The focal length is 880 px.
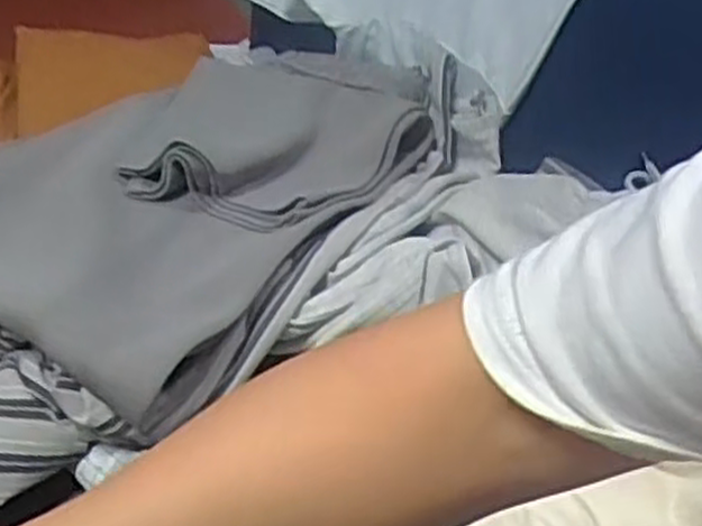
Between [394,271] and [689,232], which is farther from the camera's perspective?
[394,271]

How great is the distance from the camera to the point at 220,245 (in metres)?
0.686

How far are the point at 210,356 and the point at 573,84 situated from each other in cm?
37.7

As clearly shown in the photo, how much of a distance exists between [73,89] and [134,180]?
31.9 cm

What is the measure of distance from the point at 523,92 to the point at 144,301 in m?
0.345

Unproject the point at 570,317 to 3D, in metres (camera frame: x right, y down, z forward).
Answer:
(0.065, 0.016, 0.260)

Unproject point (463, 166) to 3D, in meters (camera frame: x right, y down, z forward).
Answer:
(0.095, -0.082, 0.741)

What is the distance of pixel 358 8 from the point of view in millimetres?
942

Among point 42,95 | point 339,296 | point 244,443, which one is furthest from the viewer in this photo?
point 42,95

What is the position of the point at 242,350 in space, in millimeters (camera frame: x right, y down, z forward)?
(-76, 61, 611)

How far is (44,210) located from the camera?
700 millimetres

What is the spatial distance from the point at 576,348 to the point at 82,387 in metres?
0.393

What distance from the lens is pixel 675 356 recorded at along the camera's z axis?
0.238 m

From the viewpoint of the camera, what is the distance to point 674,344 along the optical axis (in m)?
0.237

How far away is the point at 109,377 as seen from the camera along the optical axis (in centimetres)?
56.7

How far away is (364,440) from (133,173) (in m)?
0.496

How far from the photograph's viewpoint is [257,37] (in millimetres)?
1131

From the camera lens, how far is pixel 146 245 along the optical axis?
67.7cm

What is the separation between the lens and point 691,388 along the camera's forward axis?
0.241 metres

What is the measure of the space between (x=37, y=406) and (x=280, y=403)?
0.355 m

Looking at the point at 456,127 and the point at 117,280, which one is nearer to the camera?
the point at 117,280

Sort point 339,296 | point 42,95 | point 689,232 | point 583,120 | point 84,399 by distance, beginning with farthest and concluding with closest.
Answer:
point 42,95, point 583,120, point 339,296, point 84,399, point 689,232
